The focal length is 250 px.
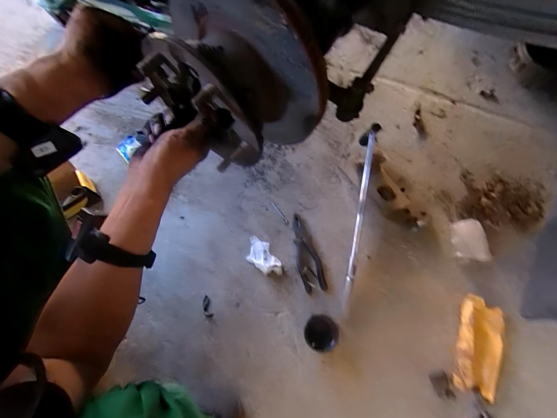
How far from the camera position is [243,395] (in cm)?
50.7

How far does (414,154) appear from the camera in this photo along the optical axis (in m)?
0.734

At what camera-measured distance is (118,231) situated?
0.299 m

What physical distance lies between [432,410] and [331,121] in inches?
28.73

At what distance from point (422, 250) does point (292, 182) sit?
0.374m

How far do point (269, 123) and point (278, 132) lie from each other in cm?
2.2

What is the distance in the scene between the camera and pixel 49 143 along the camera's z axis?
0.976 ft

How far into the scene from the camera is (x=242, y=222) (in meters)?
0.642

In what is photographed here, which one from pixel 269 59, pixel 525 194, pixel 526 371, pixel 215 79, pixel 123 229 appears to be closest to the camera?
pixel 215 79

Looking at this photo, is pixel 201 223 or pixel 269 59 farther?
pixel 201 223

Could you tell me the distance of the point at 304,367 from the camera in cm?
52.4

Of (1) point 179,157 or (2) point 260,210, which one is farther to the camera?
(2) point 260,210

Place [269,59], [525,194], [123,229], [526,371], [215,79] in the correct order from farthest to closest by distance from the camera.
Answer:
[525,194] → [526,371] → [269,59] → [123,229] → [215,79]

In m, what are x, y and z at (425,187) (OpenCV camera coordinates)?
(0.401, -0.057, 0.680)

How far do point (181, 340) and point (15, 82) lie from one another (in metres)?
0.510

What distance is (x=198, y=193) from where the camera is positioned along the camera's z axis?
0.673 metres

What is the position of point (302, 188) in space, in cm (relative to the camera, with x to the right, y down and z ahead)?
(6.6, -5.7, 68.7)

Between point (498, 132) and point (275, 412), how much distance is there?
3.145ft

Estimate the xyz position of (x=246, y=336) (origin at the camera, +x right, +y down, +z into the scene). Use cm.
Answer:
(-7.0, 28.0, 54.6)

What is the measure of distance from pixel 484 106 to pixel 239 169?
814 millimetres

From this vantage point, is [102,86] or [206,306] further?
[206,306]

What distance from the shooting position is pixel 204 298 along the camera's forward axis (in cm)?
57.4

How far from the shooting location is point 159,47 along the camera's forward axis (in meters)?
0.278
